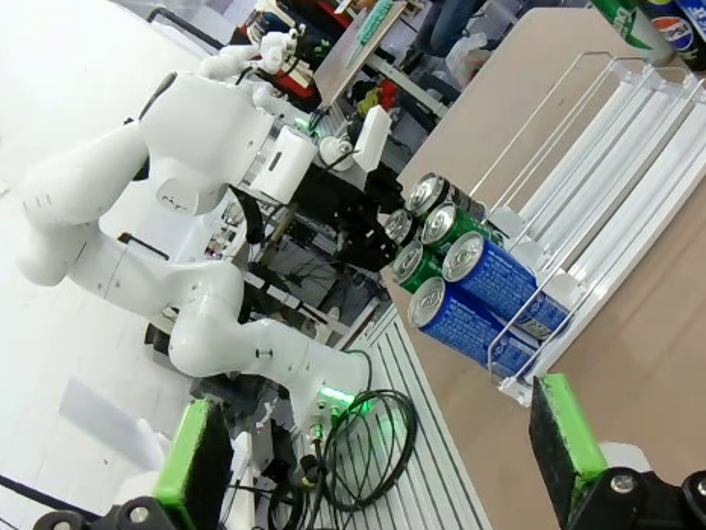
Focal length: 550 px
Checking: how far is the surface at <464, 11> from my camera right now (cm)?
The surface at <464, 11> sits about 279 cm away.
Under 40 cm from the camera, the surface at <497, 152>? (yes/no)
No.
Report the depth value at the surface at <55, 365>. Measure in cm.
301 cm, roughly.
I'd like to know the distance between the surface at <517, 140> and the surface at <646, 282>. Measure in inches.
Best guess: 16 in.
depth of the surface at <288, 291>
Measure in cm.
Depth: 333 cm.
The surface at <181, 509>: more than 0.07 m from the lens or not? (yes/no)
Yes.
